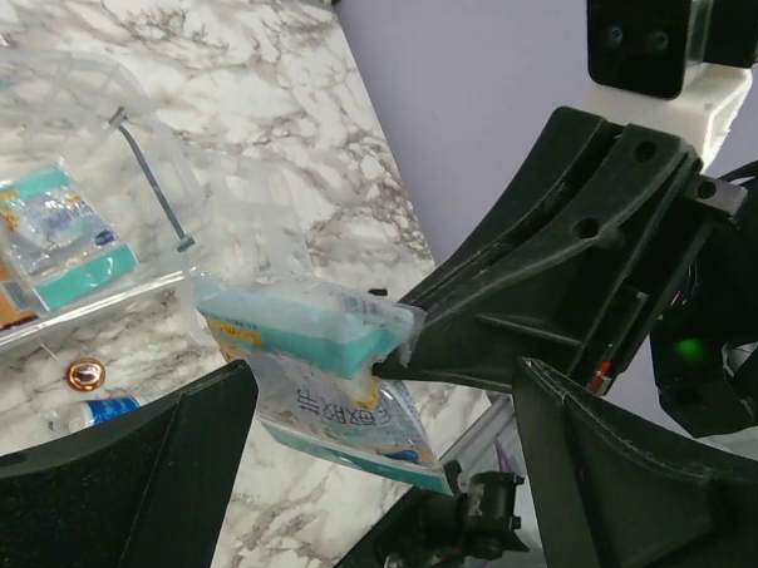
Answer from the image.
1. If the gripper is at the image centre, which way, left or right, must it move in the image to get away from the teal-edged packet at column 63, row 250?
right
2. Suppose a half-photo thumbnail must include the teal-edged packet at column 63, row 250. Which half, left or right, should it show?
left
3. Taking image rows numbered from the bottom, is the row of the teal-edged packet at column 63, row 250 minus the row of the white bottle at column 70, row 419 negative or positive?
positive
